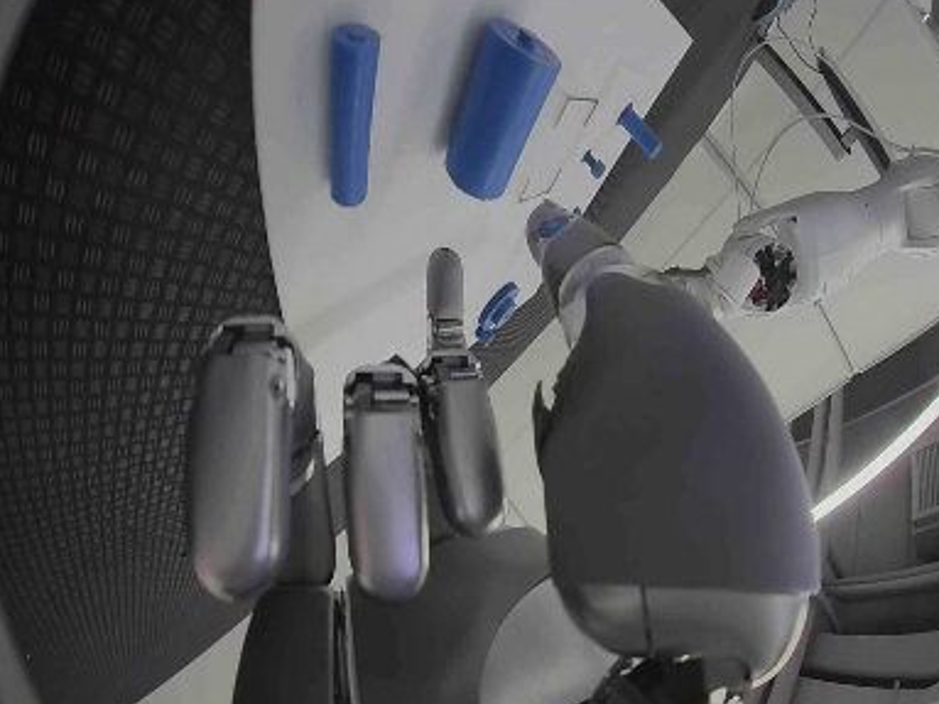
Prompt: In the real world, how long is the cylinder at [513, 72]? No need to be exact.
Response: 60 mm

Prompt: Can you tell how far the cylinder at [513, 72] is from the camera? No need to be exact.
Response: 107 mm

